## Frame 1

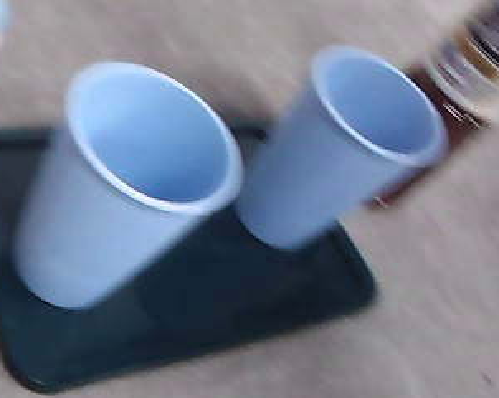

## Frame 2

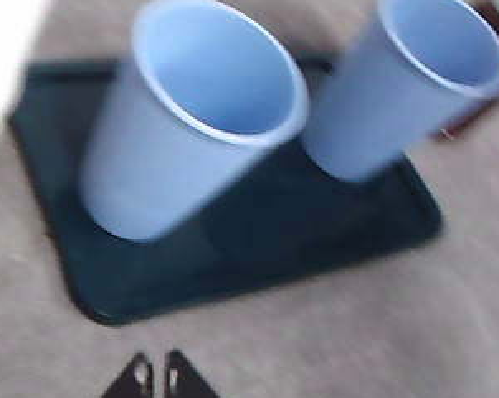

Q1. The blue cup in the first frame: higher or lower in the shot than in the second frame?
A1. lower

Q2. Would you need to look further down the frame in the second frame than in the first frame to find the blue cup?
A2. no

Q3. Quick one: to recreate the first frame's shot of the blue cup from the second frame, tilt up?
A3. yes

